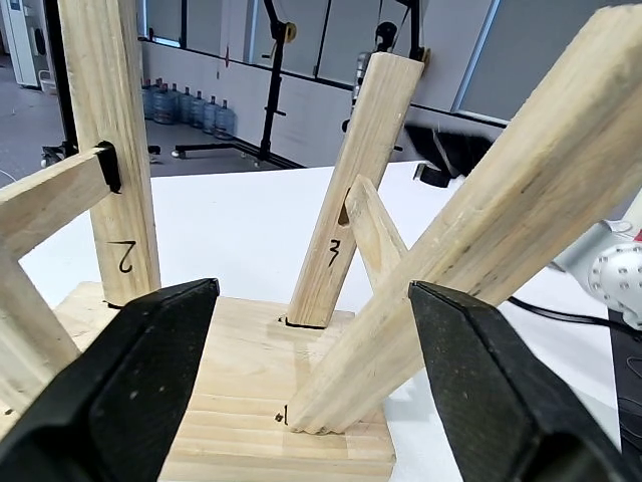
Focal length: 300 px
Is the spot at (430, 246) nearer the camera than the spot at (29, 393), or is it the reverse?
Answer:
The spot at (430, 246).
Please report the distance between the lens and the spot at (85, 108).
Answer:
6.0 in.
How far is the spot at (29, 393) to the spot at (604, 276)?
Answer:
15.6 in.
